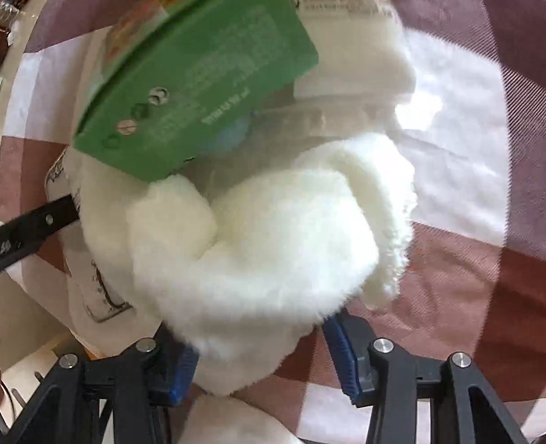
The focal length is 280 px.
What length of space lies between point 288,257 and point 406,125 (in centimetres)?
9.5

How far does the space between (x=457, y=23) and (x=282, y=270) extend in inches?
7.02

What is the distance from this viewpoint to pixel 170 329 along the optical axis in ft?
0.292

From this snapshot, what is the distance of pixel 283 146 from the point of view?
0.413 ft

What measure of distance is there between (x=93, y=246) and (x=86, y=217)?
0.042 feet

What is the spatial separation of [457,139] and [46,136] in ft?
1.024

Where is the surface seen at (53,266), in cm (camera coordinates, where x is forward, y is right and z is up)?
(19.9, -20.9, -4.5)

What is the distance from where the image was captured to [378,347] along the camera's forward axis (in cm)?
7.7

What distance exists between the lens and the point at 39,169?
0.181 meters

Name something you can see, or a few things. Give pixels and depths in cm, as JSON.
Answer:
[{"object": "white fluffy cloth", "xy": [269, 246], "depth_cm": 8.6}]

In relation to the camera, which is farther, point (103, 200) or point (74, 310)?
point (74, 310)

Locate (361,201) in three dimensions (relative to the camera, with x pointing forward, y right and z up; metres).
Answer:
(0.095, 0.032, 0.007)

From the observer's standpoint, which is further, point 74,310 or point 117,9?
point 74,310

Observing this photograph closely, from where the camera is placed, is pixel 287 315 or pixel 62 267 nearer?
pixel 287 315

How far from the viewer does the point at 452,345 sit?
0.127 m

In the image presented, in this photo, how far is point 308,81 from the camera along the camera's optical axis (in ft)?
0.367

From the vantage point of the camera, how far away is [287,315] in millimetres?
83

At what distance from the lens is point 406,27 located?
0.115 meters
